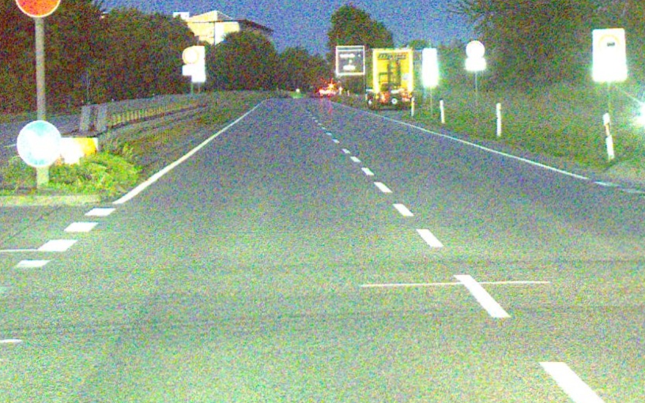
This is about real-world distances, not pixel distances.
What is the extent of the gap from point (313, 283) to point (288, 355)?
5522mm

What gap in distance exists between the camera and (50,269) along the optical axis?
2265 cm

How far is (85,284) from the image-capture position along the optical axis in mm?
20782

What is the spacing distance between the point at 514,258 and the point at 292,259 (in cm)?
199

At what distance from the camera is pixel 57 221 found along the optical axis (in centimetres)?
2960

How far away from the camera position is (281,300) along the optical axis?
63.2ft

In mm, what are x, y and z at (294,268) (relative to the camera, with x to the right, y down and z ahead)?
(-238, 553, 22733)

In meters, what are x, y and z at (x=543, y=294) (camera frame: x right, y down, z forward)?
(1.63, 0.68, 20.05)

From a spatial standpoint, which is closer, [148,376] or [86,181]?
[148,376]

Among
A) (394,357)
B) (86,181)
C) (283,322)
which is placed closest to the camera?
(394,357)

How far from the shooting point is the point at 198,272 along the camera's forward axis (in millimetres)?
22372

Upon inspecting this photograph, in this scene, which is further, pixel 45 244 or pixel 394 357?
pixel 45 244

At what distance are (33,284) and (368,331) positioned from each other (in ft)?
14.8

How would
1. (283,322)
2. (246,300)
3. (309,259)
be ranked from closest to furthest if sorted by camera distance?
(283,322) < (246,300) < (309,259)

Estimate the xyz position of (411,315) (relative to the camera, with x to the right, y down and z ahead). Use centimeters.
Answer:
(60, 76, 1817)

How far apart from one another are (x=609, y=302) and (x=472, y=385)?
18.8 ft

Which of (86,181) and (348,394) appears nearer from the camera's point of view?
(348,394)

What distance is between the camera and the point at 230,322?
57.9 feet

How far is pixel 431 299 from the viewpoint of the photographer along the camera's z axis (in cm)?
1950

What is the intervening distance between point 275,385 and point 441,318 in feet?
13.9

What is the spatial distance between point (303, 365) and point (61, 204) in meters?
18.6

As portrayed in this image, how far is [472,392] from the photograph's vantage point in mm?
13324

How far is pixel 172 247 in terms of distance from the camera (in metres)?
25.6
